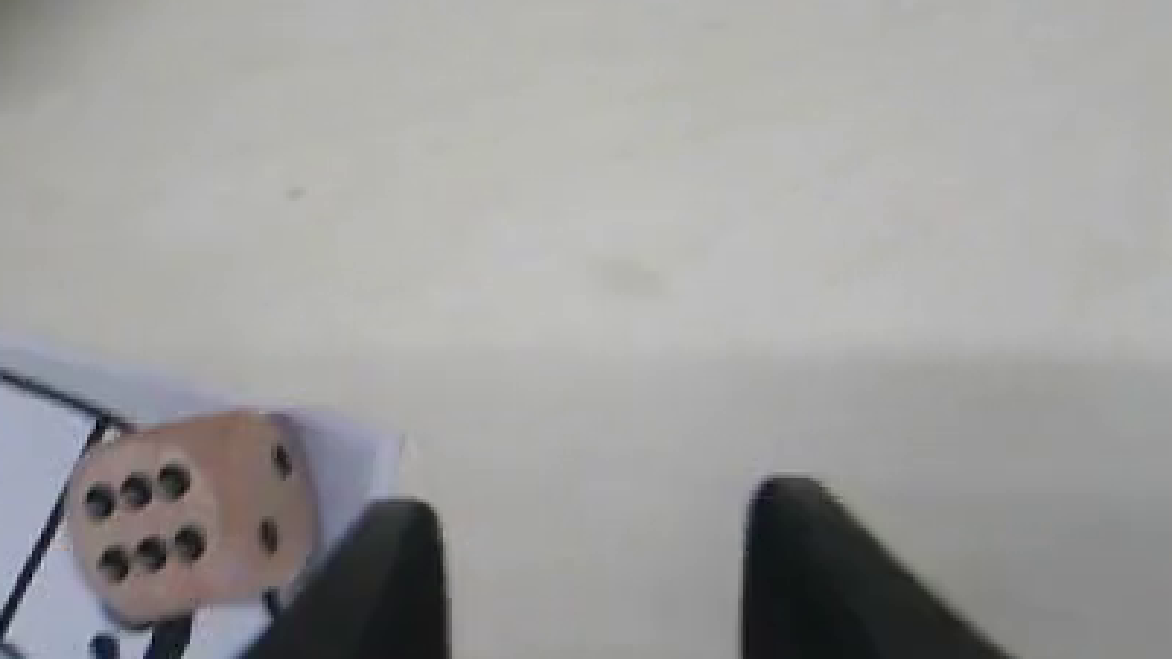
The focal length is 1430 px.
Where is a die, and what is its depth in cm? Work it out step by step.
Location: (193, 514)
Opposite edges: (69, 546), (310, 486)
Span in pixels = sqrt((310 - 69)^2 + (546 - 486)^2) = 248 px
Actual span: about 3.8 cm
Depth = focal length * actual span / span in pixels = 1430 * 3.8 / 248 = 21.9 cm
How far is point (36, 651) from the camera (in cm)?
25.7
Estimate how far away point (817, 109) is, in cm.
22.4
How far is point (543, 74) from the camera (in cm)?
23.7
